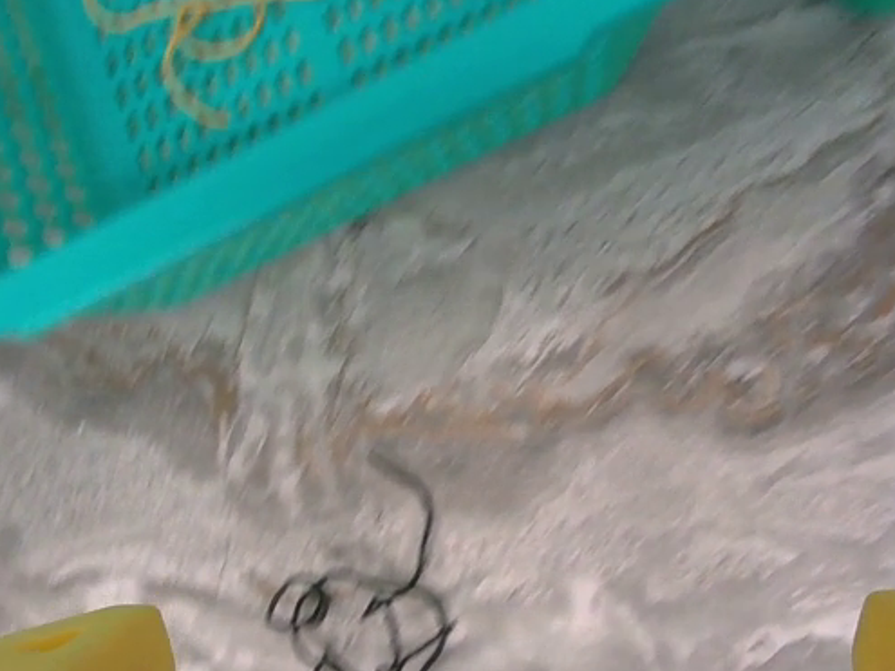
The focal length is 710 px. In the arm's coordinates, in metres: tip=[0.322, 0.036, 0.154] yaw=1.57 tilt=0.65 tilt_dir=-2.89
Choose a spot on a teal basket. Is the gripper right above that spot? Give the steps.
Teal basket: at (82, 192)
Spot straight below the gripper: (592, 551)
Error right in the image ≈ -0.179 m
Error up in the image ≈ 0.131 m
Image right, in the arm's axes = (cos(yaw), sin(yaw)) = (cos(1.57), sin(1.57)) = (0.001, 1.000)
Image up, in the arm's axes = (-sin(yaw), cos(yaw)) = (-1.000, 0.001)
Move = error right × image right + error up × image up = -0.179 × (0.001, 1.000) + 0.131 × (-1.000, 0.001) = (-0.131, -0.179) m
Goal = tip + move = (0.322, 0.036) + (-0.131, -0.179) = (0.191, -0.143) m
Length of the move = √((-0.131)² + (-0.179)²) = 0.222 m
Lined up (within 0.02 m)? 0.222 ≥ 0.02, so no
